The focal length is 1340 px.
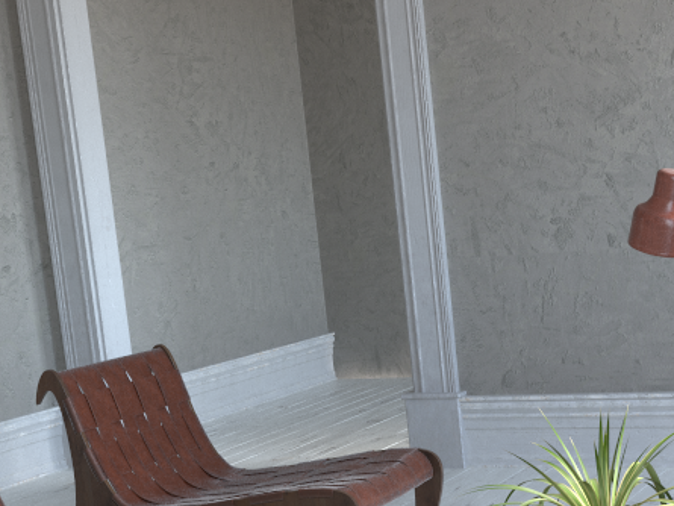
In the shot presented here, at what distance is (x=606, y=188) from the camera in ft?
16.3

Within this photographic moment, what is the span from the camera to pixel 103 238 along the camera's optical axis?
6291 millimetres

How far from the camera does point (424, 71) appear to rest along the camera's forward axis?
17.3 ft

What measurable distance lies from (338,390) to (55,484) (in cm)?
228

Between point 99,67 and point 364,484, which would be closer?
point 364,484

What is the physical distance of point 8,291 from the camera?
20.3 ft

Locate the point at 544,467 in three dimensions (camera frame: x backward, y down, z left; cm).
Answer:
(-517, 84, -80)

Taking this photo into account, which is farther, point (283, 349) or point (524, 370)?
point (283, 349)

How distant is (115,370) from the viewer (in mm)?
4103

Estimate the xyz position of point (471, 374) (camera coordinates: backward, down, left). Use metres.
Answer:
(-5.33, 0.48, -0.53)

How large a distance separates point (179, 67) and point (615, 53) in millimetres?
3041

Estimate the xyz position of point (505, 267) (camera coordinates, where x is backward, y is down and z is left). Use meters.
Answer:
(-5.22, 0.05, -0.65)

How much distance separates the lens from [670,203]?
6.45 ft

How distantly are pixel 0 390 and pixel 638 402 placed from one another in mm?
2810

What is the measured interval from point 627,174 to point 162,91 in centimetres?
304

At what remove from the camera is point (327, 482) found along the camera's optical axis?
3.69 m

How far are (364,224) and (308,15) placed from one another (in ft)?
4.20

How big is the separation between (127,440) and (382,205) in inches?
170

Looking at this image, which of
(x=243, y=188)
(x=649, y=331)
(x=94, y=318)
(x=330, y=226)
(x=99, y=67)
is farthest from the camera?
(x=330, y=226)

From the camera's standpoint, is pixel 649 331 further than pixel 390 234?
No

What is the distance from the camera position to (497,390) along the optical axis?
17.3 ft

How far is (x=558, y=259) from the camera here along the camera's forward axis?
5.10 meters

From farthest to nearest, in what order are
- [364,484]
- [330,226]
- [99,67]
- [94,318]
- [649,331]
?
1. [330,226]
2. [99,67]
3. [94,318]
4. [649,331]
5. [364,484]
